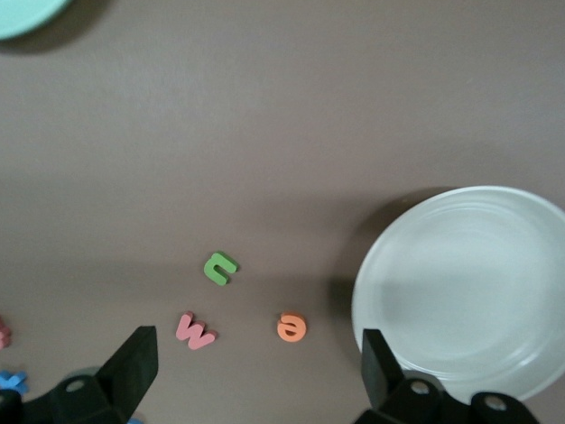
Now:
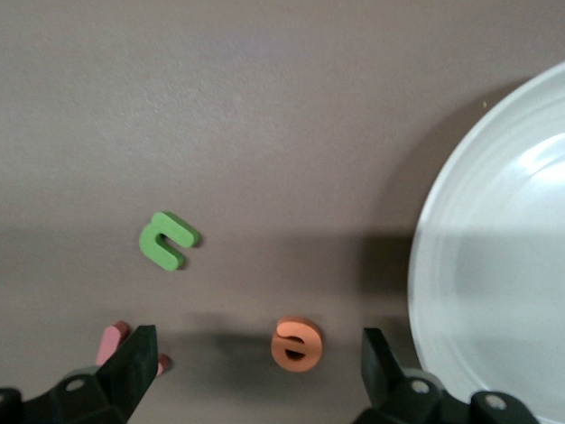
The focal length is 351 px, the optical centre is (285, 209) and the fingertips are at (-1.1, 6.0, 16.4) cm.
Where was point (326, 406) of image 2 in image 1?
[307, 360]
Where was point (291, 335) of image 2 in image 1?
[289, 322]
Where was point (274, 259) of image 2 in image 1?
[281, 279]
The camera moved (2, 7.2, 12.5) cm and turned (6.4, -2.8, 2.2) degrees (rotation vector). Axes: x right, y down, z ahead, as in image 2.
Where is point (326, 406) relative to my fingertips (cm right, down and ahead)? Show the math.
In image 1: (307, 360)
Lens distortion: small
Corrected for the turn = (307, 360) rotated by (-6.4, 2.8, -2.2) degrees = (333, 409)
Shift in x = 333 - 326 = 7 px, too small to triangulate
Estimated depth ~ 18.0 cm
Right of the camera = (x - centre x) * depth / focal length = (326 - 285) * 18.0 / 351 = 2.1 cm
Down from the camera = (y - centre y) * depth / focal length = (406 - 209) * 18.0 / 351 = 10.1 cm
From the fingertips = (right, down, depth) - fingertips = (2.1, 10.1, 18.0) - (-1.1, 6.0, 16.4) = (3.2, 4.1, 1.6) cm
Would closing now pinch that exact spot? no
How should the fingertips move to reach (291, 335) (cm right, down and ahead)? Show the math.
In image 1: (289, 322)
Lens distortion: small
Corrected for the turn = (289, 322) rotated by (-6.4, 2.8, -2.2) degrees = (312, 367)
Shift in y = 367 - 335 = 32 px
Pixels from centre = 367 - 209 = 158 px
Depth = (focal length * move down - pixels from centre * move ahead) / shift = (351 * 7.2 - 158 * 12.5) / 32 = (2527.2 - 1975) / 32 = 552.2 / 32 = 17.3 cm
Right of the camera = (x - centre x) * depth / focal length = (291 - 285) * 17.3 / 351 = 0.3 cm
Down from the camera = (y - centre y) * depth / focal length = (335 - 209) * 17.3 / 351 = 6.2 cm
From the fingertips = (right, down, depth) - fingertips = (0.3, 6.2, 17.3) - (-1.1, 6.0, 16.4) = (1.4, 0.2, 0.9) cm
Would closing now pinch that exact spot? maybe
